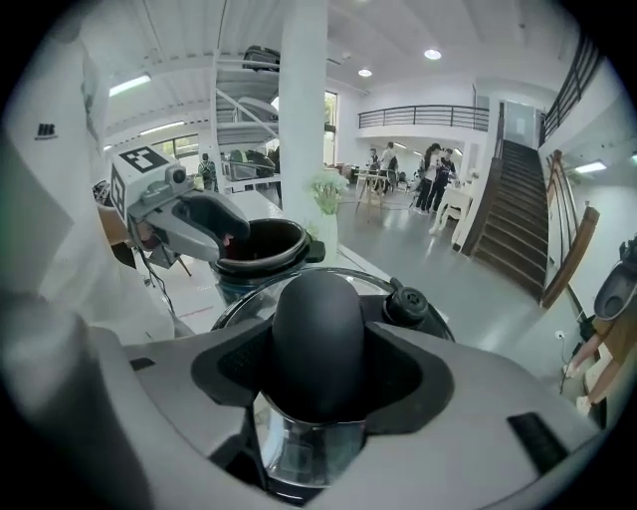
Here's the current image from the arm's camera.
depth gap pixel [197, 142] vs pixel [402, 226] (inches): 49
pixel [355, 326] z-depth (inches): 4
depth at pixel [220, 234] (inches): 7
